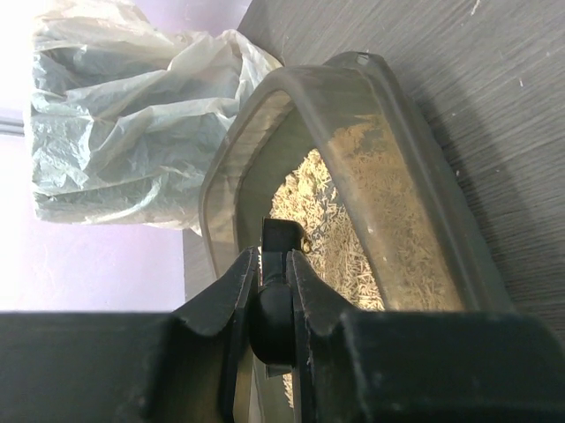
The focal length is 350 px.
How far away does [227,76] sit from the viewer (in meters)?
0.449

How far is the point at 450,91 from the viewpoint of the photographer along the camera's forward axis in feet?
0.789

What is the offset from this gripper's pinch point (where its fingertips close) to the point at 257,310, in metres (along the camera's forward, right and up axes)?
(-0.046, -0.004, -0.011)

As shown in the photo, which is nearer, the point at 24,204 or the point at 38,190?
the point at 38,190

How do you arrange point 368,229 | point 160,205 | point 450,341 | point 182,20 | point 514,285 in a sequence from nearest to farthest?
point 450,341 < point 368,229 < point 514,285 < point 160,205 < point 182,20

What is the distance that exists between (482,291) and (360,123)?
4.25 inches

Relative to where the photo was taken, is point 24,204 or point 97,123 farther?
point 24,204

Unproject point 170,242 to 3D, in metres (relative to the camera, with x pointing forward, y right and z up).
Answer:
(0.902, -0.278, -0.071)

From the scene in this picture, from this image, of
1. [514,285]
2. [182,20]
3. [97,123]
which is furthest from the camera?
[182,20]

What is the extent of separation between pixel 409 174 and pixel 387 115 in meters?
0.041

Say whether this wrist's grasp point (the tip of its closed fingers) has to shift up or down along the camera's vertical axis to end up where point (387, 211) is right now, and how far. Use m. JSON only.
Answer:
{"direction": "up", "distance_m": 0.020}

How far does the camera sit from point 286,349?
99 millimetres

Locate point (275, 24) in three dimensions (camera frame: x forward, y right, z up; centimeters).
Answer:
(47.6, -0.2, 26.5)

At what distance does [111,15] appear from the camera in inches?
14.72

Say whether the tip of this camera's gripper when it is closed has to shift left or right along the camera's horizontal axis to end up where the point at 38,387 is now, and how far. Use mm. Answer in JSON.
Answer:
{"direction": "left", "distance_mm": 19}

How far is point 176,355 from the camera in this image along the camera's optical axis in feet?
0.133

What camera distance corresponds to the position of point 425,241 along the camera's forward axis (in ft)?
0.571

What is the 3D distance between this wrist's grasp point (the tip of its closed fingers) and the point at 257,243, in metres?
0.257

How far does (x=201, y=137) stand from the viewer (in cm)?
41.2

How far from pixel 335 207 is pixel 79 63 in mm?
304

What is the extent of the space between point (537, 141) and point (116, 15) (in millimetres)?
411

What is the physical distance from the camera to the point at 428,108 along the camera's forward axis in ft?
0.840

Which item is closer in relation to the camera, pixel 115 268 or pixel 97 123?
pixel 97 123

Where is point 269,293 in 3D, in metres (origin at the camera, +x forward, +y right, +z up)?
(0.106, -0.002, -0.024)

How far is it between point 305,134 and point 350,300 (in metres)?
0.162

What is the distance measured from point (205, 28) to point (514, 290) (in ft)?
2.069

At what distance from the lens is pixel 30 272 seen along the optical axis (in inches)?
29.20
